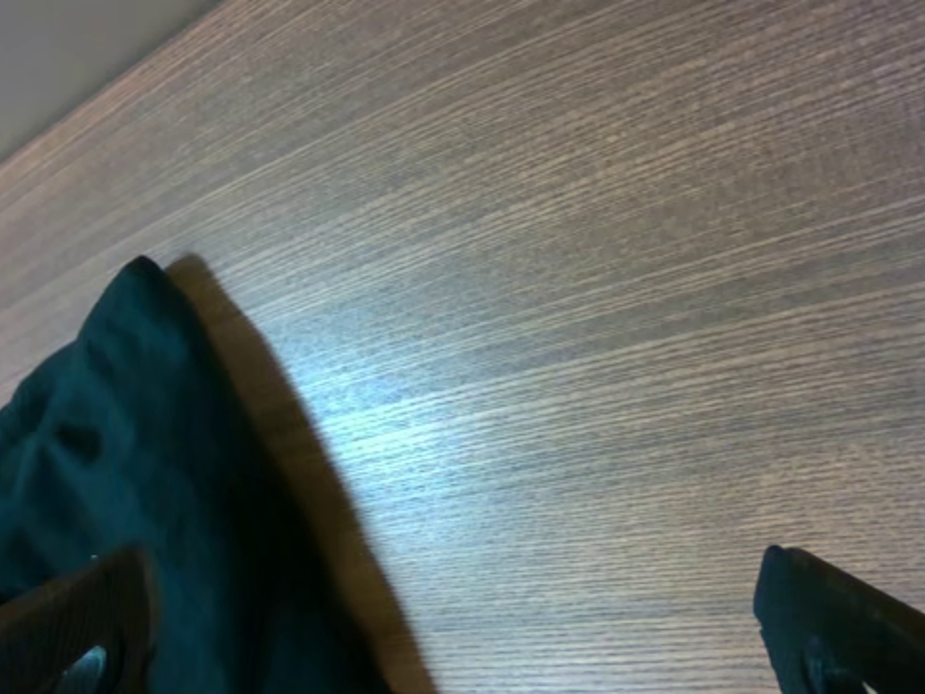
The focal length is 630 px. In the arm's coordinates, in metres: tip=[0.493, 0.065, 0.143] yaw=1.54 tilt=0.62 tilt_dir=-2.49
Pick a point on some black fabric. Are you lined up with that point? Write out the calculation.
Black fabric: at (164, 444)
Spot straight below the gripper: (639, 455)
Gap right in the picture ≈ -0.227 m
Gap up in the picture ≈ -0.006 m
Picture right, in the arm's axes = (cos(yaw), sin(yaw)) = (cos(1.54), sin(1.54)) = (0.031, 1.000)
Picture up, in the arm's axes = (-sin(yaw), cos(yaw)) = (-1.000, 0.031)
Move = gap right × picture right + gap up × picture up = -0.227 × (0.031, 1.000) + (-0.006) × (-1.000, 0.031) = (-0.001, -0.227) m
Target = tip + move = (0.493, 0.065) + (-0.001, -0.227) = (0.492, -0.162) m
Length of the move = √((-0.001)² + (-0.227)²) = 0.227 m
Lined up (within 0.02 m)? 0.227 ≥ 0.02, so no
